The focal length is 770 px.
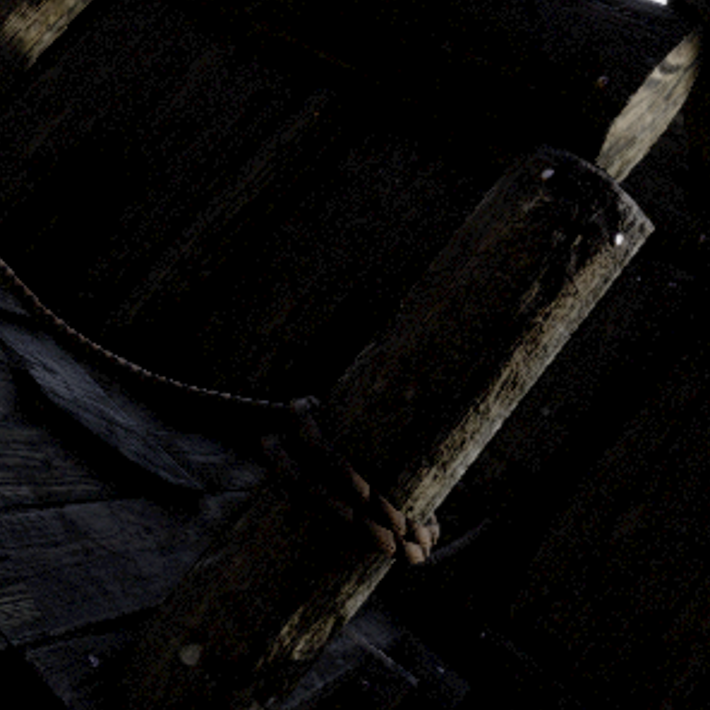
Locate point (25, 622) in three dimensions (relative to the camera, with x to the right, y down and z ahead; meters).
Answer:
(-0.83, 0.68, 2.05)

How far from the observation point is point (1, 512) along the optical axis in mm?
2441

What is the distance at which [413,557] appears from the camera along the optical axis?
190cm

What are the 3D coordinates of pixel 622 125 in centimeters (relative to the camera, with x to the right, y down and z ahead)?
(69, -59, 190)

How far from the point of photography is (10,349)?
3.75 meters

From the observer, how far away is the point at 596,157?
191cm

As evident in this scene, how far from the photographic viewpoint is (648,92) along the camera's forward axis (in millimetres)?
1896

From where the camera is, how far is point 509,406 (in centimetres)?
193

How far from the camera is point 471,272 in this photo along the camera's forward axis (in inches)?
74.0

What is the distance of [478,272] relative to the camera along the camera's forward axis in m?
1.87

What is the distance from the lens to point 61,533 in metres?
2.52
